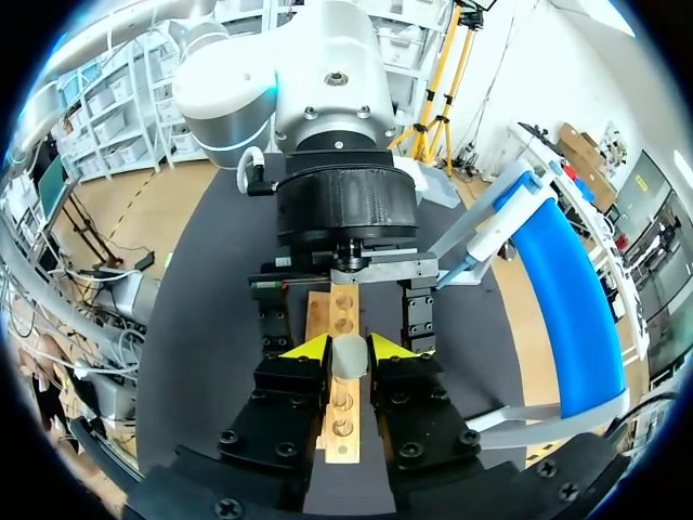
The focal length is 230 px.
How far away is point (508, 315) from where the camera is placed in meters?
1.265

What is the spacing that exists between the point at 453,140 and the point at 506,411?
8.351ft

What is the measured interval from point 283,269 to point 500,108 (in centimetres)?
277.0

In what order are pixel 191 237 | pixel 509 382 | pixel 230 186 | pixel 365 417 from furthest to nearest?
pixel 230 186 > pixel 191 237 > pixel 509 382 > pixel 365 417

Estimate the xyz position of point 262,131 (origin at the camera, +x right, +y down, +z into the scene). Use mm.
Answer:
(-102, -139, 223)

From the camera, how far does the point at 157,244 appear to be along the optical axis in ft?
3.988

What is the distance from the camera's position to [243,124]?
0.594 ft

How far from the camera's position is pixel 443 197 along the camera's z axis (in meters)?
0.518

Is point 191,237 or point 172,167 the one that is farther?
point 172,167

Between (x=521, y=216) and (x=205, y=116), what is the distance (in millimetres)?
317

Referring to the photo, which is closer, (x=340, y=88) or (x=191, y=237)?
(x=340, y=88)

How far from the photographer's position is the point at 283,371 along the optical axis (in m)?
0.090

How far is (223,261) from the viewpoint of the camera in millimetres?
380

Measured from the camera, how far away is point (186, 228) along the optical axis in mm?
414

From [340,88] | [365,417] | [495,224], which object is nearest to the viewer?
[340,88]

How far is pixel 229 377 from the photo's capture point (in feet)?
0.871

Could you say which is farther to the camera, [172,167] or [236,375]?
[172,167]

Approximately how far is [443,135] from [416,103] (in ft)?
1.649

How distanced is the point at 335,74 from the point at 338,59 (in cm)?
1.7

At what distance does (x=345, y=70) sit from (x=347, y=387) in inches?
11.25

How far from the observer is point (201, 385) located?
9.73 inches

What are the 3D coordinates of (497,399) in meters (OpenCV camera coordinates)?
(0.255, 0.256, 0.275)

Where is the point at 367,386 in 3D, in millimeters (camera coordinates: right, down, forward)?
(24, 193, 290)
